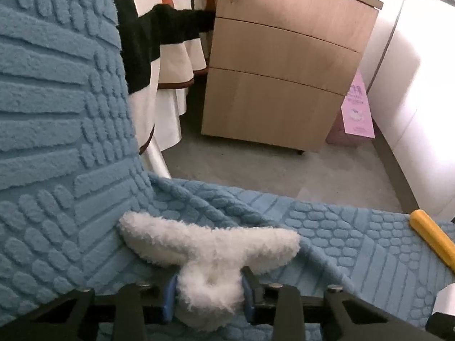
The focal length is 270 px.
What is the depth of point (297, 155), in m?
0.883
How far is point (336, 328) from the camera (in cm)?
7.0
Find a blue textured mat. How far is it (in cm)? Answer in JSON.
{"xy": [336, 236], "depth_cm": 19.6}
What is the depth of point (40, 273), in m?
0.089
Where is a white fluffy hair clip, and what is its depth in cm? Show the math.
Location: (210, 250)
Edge pixels: (198, 329), (210, 227)
Apparent size = √((210 − 198)² + (329 − 227)²) = 103 px
True size ≈ 5.5 cm
Distance = focal length × true size / apparent size = 270 × 5.5 / 103 = 14.4 cm
